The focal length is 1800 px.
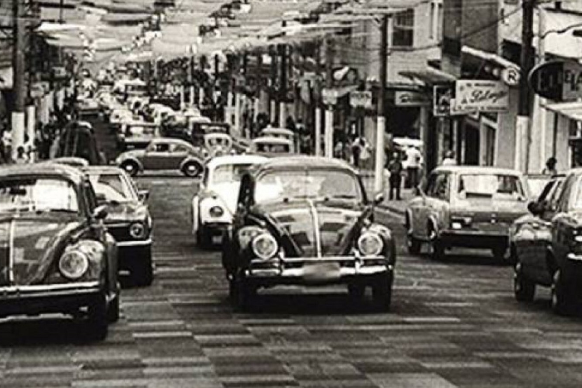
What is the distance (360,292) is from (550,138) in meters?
33.5

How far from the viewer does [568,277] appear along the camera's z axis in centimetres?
2010

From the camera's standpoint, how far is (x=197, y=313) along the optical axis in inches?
827

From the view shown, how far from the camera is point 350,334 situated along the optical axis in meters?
18.3

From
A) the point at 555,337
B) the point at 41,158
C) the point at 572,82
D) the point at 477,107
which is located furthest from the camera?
the point at 41,158

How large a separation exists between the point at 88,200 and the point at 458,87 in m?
31.4

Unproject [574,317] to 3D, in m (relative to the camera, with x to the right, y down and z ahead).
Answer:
(3.27, 1.42, 20.79)

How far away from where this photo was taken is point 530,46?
136ft

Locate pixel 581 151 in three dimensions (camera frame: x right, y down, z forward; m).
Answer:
(7.70, -1.12, 47.77)

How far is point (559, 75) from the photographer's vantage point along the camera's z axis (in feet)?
135

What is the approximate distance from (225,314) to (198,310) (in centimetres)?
62

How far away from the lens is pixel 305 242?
67.1ft

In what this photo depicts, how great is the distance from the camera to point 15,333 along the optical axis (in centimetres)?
1919

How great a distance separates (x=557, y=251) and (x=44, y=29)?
139 ft

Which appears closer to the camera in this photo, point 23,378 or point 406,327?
point 23,378

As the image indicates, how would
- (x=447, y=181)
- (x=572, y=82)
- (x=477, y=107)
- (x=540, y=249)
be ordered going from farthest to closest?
(x=477, y=107) > (x=572, y=82) > (x=447, y=181) > (x=540, y=249)

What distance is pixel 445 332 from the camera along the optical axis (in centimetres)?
1859

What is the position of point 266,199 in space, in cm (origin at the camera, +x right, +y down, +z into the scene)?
(-30, 7, 2203)

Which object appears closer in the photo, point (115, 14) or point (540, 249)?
point (540, 249)

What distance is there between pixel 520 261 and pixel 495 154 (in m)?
39.9

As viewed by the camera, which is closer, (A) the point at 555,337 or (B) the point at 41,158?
(A) the point at 555,337

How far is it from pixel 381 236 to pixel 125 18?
30.0m

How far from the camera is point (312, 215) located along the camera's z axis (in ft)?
68.0
